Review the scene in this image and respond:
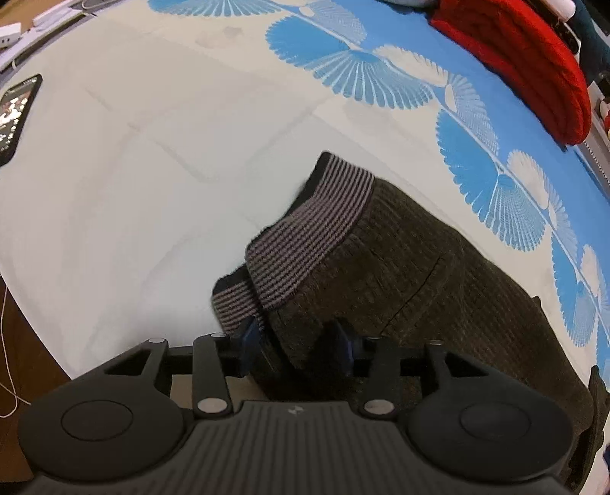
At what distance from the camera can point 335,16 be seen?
38.7cm

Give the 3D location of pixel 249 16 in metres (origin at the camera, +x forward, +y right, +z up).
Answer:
(0.329, -0.078, 0.382)

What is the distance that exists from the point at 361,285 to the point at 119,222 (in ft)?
0.643

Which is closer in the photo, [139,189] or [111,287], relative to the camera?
[111,287]

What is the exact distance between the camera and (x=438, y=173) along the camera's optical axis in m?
0.306

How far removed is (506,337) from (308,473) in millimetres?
226

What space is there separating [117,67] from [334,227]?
344 millimetres

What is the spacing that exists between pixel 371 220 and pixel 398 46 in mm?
453

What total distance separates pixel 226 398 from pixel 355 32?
54.3cm

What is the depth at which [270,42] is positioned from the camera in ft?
1.025

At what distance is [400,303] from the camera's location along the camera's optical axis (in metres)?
0.171

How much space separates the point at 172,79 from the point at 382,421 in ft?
1.160

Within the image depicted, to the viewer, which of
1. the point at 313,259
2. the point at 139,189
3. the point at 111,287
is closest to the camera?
the point at 313,259

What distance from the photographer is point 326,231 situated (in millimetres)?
168

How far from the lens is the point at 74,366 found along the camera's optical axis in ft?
0.523

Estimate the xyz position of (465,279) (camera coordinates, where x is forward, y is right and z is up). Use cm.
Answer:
(19.0, 12.8, -1.9)

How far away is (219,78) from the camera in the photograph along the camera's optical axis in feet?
0.889

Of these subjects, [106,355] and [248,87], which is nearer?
[106,355]

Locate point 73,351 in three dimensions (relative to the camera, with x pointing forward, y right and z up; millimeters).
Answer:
(163, -178, -78)

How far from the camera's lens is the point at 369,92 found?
320mm

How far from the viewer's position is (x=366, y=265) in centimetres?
16.8

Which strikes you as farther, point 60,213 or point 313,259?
point 60,213

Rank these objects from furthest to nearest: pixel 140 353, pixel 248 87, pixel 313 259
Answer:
pixel 248 87 → pixel 313 259 → pixel 140 353
